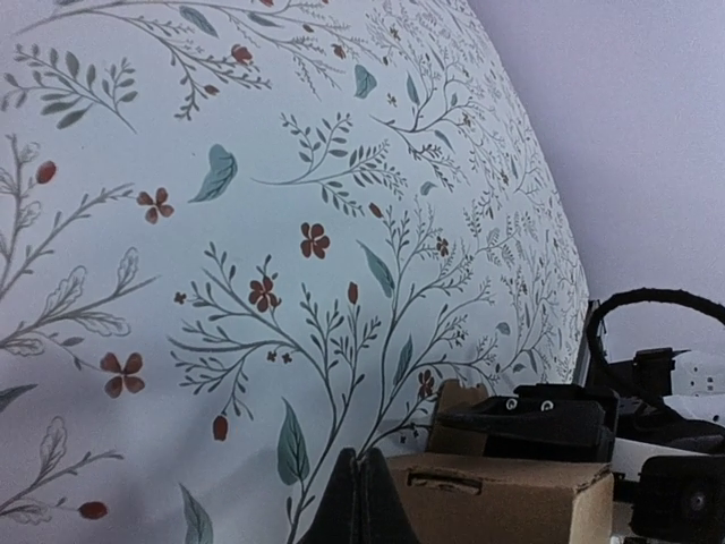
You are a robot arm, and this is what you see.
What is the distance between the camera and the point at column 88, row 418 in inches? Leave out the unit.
3.3

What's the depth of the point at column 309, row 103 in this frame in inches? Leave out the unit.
7.1

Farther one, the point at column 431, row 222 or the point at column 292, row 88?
point at column 431, row 222

